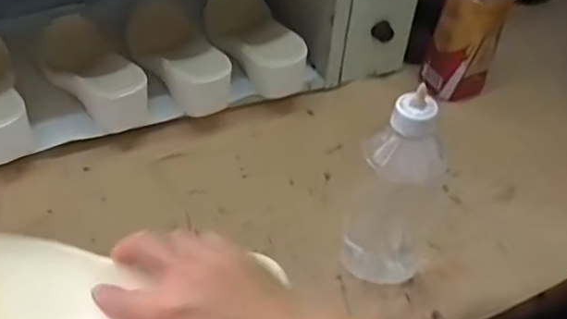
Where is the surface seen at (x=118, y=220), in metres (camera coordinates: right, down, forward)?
(-0.167, 0.062, 0.553)

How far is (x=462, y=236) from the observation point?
22.19 inches

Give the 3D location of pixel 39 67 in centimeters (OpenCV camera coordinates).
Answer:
(-29.8, -11.3, 65.1)

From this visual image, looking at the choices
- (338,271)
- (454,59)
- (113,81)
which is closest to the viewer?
(338,271)

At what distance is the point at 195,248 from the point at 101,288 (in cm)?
8.2

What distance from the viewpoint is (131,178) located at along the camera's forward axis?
588 mm

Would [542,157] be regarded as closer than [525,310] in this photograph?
No

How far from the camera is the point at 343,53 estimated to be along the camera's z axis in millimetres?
661

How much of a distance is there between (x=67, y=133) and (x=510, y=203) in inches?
18.35

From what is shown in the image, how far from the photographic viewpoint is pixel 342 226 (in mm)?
557

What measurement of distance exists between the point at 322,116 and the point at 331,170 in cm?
8.6

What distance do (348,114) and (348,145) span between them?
0.168 feet

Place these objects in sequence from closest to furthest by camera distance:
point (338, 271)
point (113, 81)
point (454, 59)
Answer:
1. point (338, 271)
2. point (113, 81)
3. point (454, 59)

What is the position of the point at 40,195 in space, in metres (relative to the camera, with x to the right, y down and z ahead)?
(-0.255, 0.038, 0.563)

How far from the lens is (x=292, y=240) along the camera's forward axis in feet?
1.787

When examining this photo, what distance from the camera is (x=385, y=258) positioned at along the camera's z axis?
51.1 cm

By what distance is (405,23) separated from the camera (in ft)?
2.164

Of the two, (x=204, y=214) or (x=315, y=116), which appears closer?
(x=204, y=214)

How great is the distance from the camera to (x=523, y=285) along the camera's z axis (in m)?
0.538

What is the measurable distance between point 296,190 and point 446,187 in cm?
15.3

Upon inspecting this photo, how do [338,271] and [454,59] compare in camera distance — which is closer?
[338,271]

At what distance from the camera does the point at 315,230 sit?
554mm

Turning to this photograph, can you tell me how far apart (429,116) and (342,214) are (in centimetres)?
18.5
